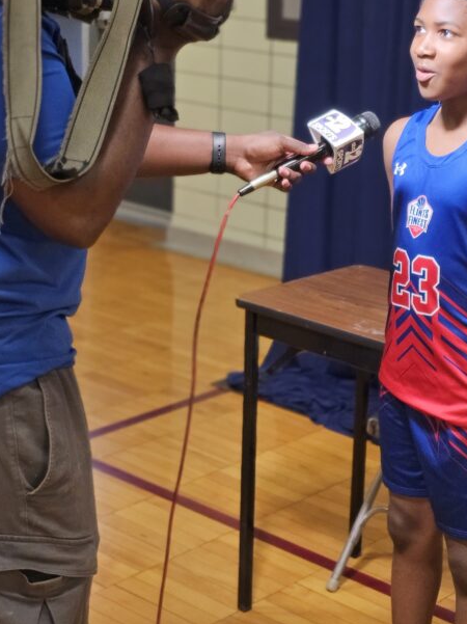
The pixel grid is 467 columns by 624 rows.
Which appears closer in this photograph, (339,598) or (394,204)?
(394,204)

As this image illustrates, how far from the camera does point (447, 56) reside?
224 centimetres

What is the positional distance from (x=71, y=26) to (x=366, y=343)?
102 centimetres

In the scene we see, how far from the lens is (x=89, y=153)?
1475 millimetres

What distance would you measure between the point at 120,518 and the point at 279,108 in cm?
279

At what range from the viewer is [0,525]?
167 centimetres

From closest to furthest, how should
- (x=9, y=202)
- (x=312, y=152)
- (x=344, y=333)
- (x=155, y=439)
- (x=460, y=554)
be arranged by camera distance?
(x=9, y=202), (x=312, y=152), (x=460, y=554), (x=344, y=333), (x=155, y=439)

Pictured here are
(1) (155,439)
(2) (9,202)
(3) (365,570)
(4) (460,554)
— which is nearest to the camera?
(2) (9,202)

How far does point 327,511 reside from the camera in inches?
147

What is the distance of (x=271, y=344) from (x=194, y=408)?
0.73m

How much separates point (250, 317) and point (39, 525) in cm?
142

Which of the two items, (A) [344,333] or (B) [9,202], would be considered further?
(A) [344,333]

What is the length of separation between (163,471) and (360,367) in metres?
1.26

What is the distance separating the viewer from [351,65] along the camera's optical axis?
4.75 m

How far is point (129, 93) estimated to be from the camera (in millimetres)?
1552

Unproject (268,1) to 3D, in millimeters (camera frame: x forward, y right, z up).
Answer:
(5827, 168, 1493)

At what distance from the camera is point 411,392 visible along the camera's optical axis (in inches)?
94.2

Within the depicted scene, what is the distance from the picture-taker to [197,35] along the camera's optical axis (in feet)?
5.26

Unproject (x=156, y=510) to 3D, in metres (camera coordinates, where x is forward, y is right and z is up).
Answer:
(3.70, -0.23, -0.59)

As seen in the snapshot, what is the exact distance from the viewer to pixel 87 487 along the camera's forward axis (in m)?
1.76

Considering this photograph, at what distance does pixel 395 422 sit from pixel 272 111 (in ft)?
12.0

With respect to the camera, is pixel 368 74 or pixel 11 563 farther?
pixel 368 74

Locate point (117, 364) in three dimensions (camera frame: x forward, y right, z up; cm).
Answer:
(488, -46, -21)
